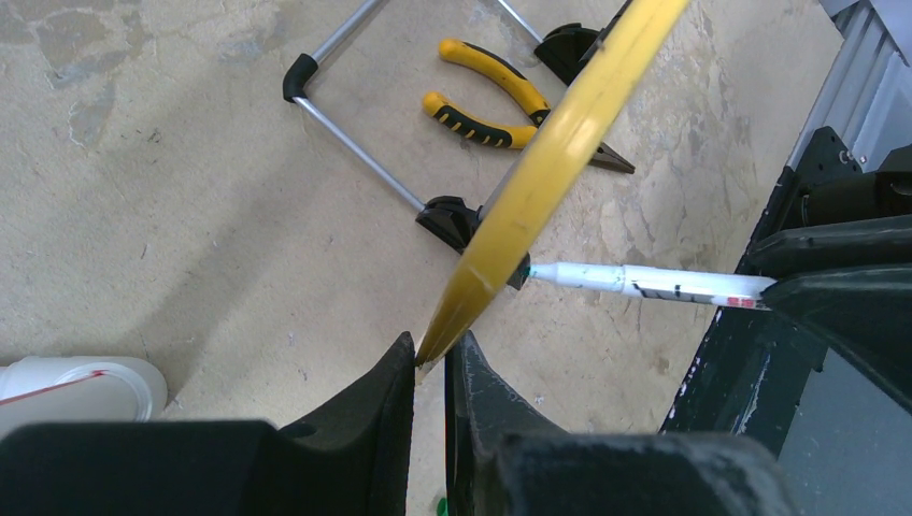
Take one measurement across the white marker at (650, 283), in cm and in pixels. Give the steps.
True size ≈ 6.9 cm
Endpoints: (529, 273), (760, 293)
Size in pixels = sqrt((760 - 529)^2 + (293 - 273)^2) = 232 px
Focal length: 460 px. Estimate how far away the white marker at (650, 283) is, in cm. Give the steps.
Depth = focal length * true size / size in pixels = 460 * 6.9 / 232 = 13.7 cm
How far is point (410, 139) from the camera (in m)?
0.272
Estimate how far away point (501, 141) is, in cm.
28.6
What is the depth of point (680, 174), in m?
0.363
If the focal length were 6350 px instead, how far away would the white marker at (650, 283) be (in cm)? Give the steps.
Depth = focal length * true size / size in pixels = 6350 * 6.9 / 232 = 188.9 cm
